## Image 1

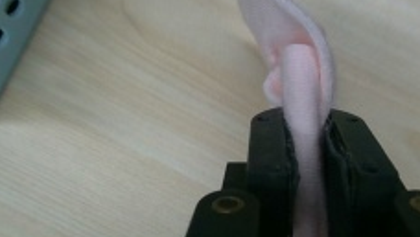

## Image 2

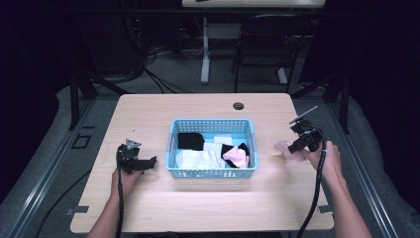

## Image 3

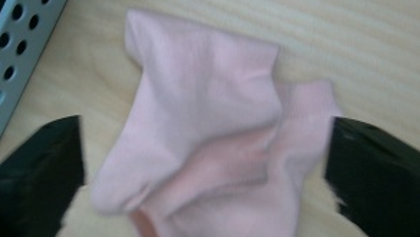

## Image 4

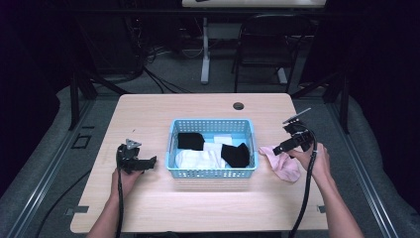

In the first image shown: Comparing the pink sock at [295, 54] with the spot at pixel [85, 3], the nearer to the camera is the pink sock at [295, 54].
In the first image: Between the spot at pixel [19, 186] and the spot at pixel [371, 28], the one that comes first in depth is the spot at pixel [371, 28].
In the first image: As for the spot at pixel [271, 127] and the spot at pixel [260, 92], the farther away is the spot at pixel [260, 92].
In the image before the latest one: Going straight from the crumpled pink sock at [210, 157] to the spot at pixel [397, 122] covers 10.4 centimeters.
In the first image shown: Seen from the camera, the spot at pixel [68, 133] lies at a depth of 20.5 centimeters.
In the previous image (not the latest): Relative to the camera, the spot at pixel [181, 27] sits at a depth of 17.6 centimeters.
